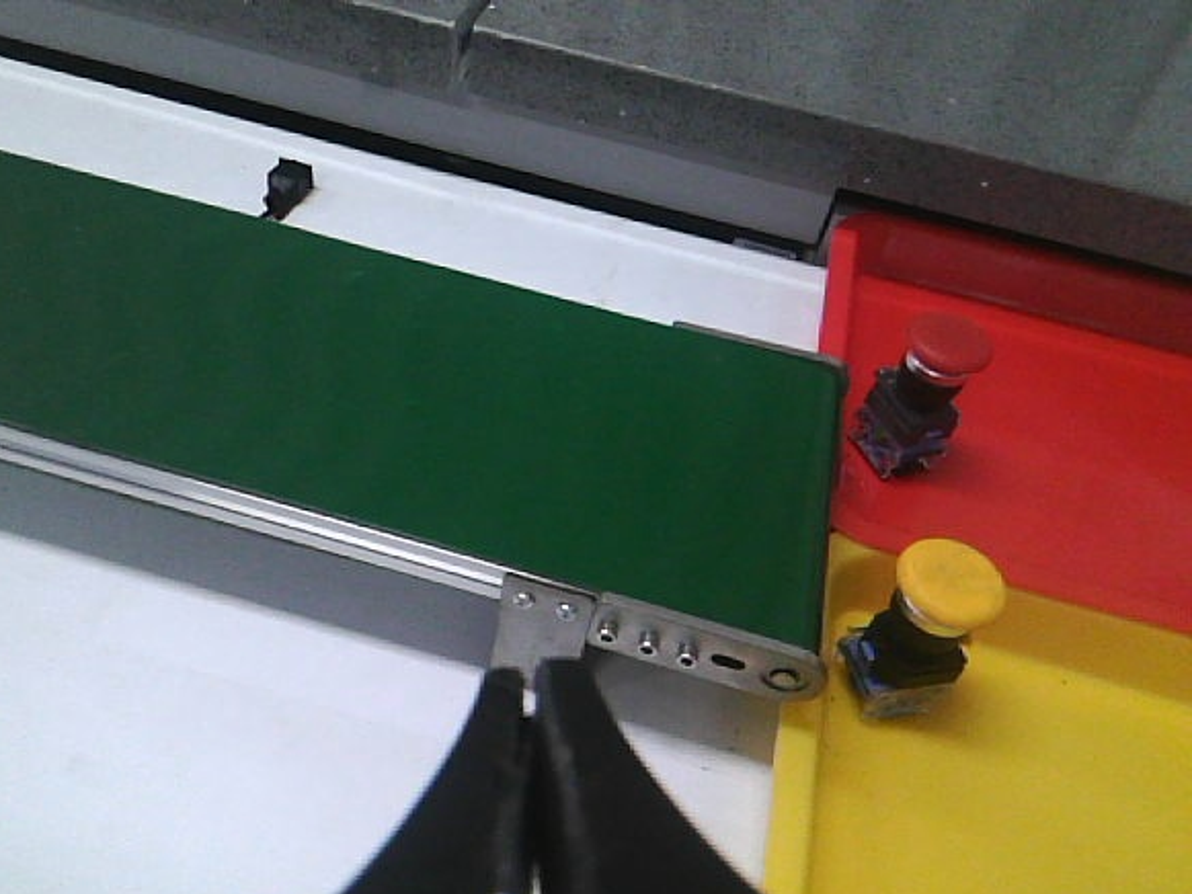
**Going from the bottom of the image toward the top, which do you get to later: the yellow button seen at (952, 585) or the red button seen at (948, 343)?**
the red button

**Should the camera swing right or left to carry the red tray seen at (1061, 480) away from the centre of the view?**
left

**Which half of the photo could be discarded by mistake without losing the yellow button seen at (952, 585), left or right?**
left

